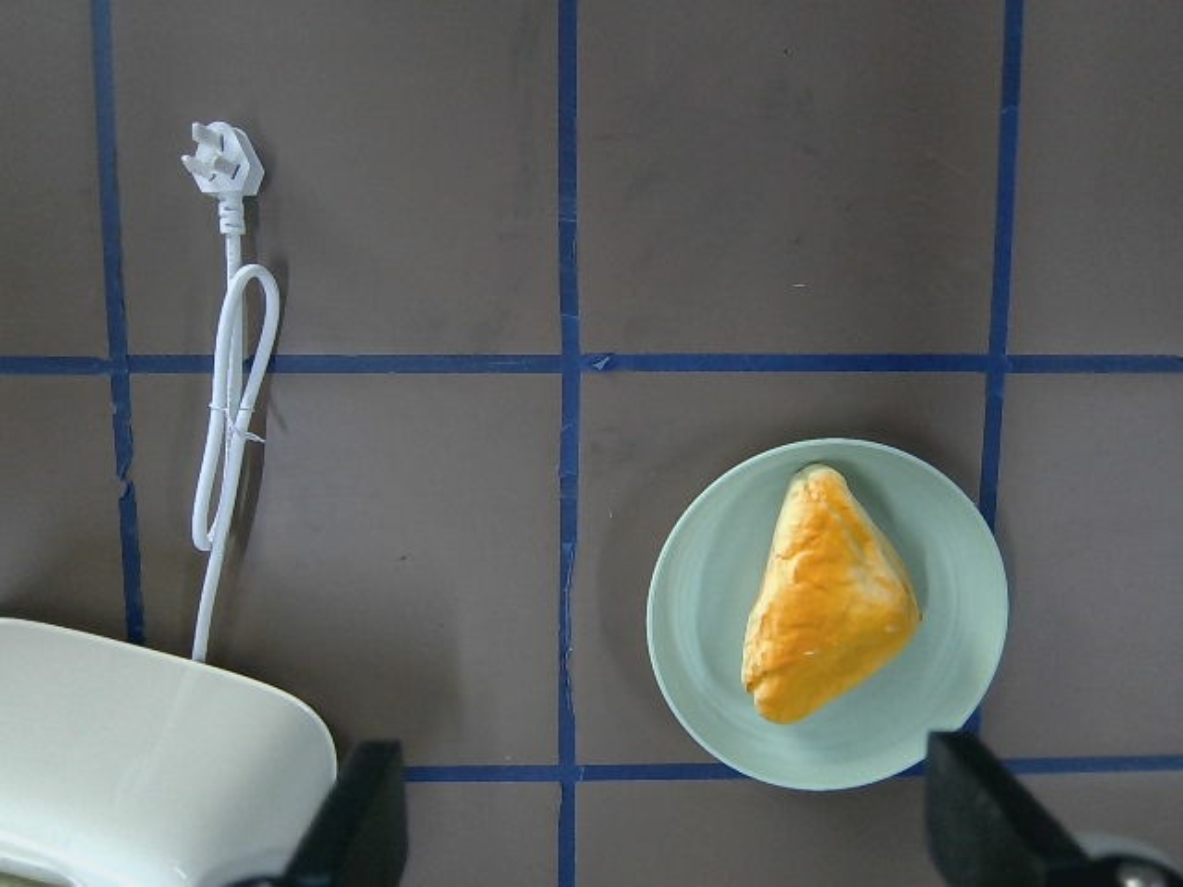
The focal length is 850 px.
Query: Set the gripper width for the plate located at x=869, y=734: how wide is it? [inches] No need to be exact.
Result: 8 inches
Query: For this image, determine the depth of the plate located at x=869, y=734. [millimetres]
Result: 486 millimetres
